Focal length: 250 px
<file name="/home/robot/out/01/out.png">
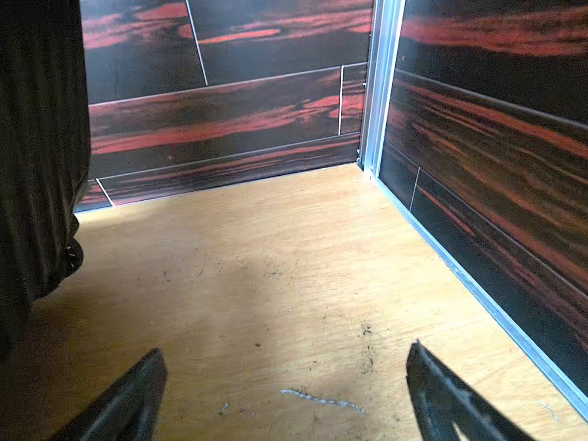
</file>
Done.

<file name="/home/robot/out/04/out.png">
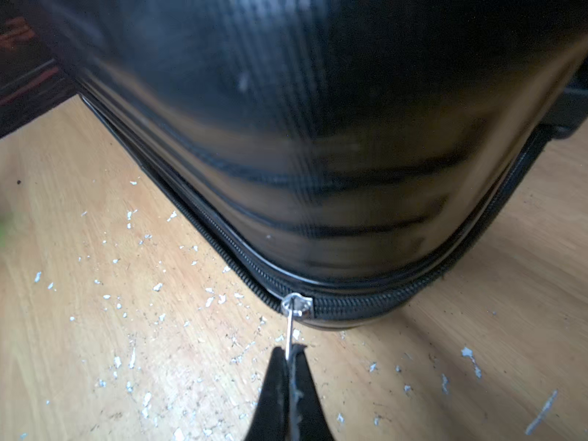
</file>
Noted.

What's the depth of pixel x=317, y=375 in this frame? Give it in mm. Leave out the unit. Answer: 177
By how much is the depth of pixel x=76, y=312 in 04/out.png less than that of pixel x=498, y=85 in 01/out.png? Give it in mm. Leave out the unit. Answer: 36
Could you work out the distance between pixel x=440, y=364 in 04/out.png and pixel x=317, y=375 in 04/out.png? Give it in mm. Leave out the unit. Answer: 82
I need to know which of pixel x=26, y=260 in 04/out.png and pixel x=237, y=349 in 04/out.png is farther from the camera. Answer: pixel x=26, y=260 in 04/out.png
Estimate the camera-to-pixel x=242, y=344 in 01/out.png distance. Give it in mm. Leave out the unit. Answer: 228
